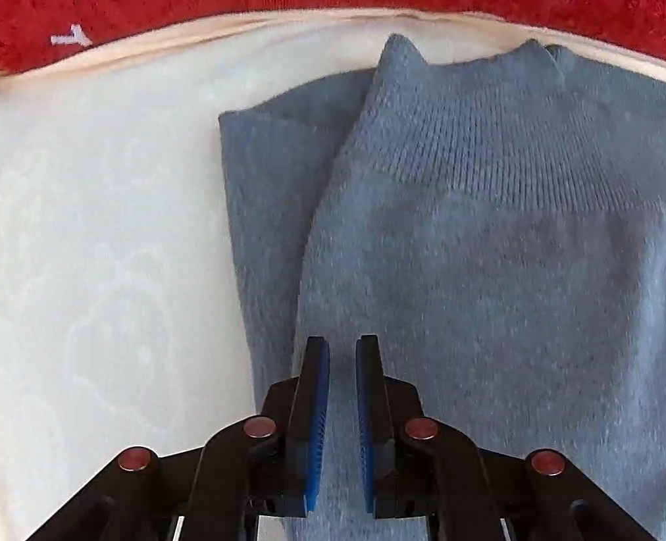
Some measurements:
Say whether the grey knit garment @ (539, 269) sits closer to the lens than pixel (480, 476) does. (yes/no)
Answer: No
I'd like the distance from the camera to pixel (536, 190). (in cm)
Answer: Approx. 16.8 centimeters
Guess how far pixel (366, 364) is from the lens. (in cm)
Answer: Approx. 11.2 centimeters
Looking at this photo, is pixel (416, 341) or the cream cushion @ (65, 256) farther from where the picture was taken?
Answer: The cream cushion @ (65, 256)
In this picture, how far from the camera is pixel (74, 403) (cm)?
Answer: Approx. 16.6 centimeters
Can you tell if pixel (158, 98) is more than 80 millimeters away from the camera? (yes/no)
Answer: Yes
